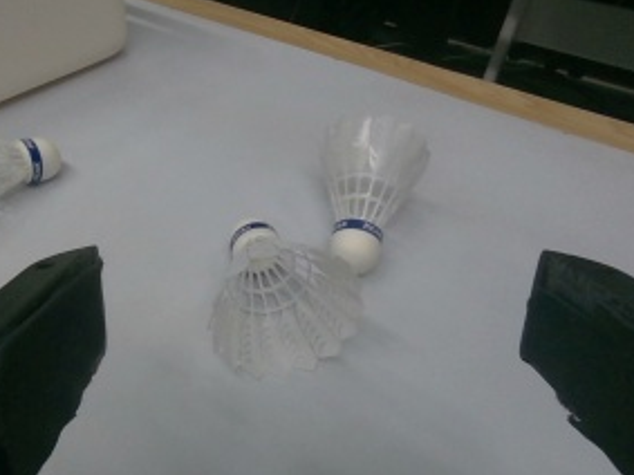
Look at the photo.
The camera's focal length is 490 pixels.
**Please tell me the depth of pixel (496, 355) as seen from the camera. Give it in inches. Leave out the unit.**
9.5

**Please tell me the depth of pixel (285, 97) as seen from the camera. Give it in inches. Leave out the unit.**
15.5

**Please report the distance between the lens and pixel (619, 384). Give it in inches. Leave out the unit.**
2.9

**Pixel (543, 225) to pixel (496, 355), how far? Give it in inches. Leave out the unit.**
4.5

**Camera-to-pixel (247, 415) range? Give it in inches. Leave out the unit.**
7.8

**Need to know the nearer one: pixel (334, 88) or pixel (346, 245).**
pixel (346, 245)

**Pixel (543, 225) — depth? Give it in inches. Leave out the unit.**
12.6

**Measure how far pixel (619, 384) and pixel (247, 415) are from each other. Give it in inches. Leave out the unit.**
6.1

